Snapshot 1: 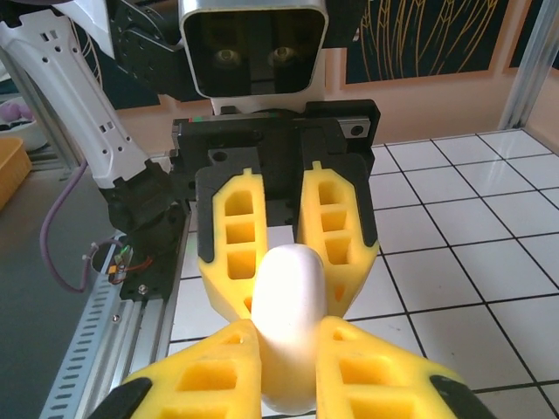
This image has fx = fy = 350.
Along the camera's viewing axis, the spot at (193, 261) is 529 millimetres out.
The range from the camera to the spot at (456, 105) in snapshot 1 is 772 millimetres.
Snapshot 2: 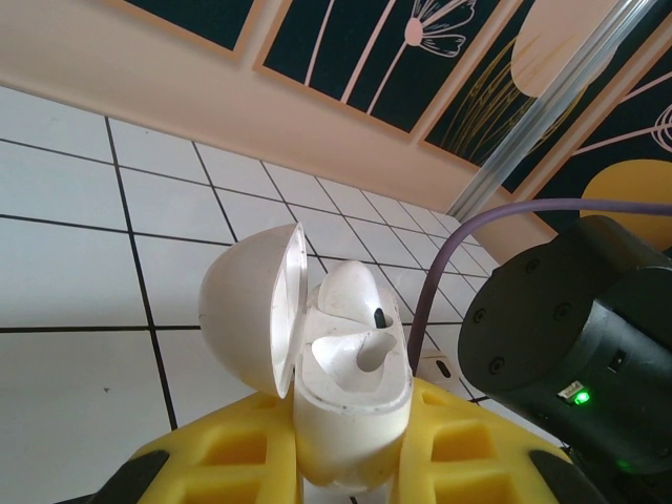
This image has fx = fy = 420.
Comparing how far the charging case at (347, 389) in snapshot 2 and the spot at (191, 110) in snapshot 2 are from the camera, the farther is the spot at (191, 110) in snapshot 2.
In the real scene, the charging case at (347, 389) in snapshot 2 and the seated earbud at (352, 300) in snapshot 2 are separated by 21 millimetres, point to point.
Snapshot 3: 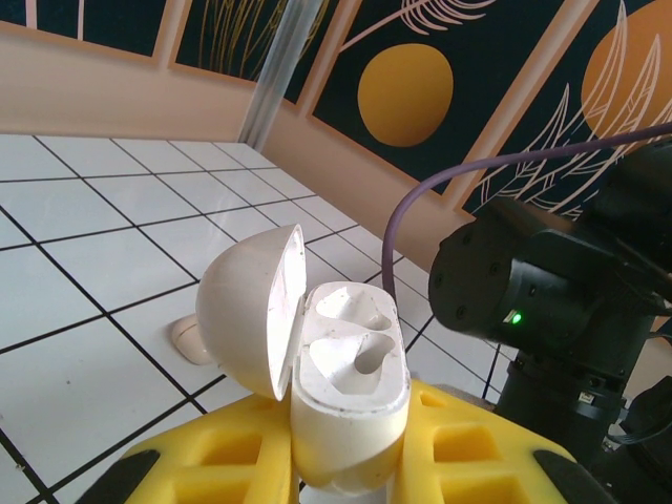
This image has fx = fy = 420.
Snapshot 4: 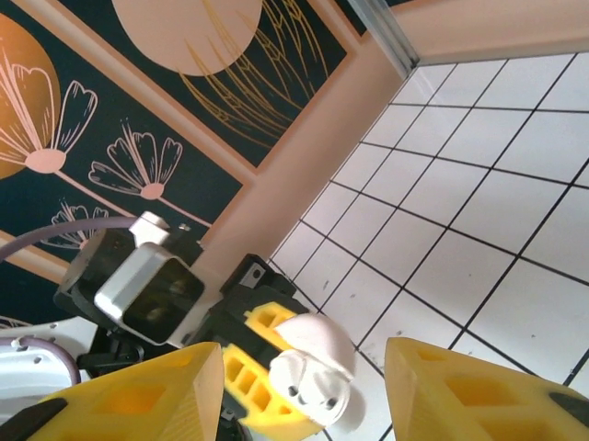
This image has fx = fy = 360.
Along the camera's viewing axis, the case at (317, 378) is 154 millimetres out.
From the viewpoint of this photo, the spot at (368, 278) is 530 millimetres away.
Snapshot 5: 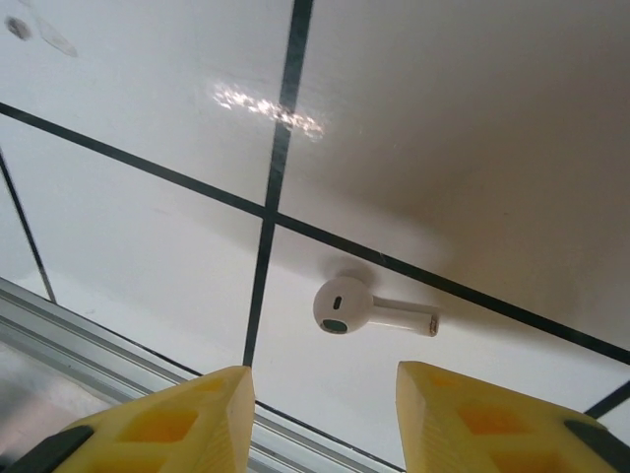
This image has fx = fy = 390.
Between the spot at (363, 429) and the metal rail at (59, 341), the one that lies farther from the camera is the metal rail at (59, 341).
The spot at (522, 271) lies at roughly 88 millimetres from the camera.
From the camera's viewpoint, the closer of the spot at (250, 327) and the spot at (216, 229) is the spot at (216, 229).
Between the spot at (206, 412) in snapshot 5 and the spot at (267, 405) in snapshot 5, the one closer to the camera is the spot at (206, 412) in snapshot 5.
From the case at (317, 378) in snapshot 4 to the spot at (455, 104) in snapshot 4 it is 583 millimetres.
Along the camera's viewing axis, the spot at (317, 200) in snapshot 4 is 732 millimetres out.
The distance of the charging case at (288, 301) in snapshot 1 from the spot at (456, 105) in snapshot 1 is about 836 millimetres.
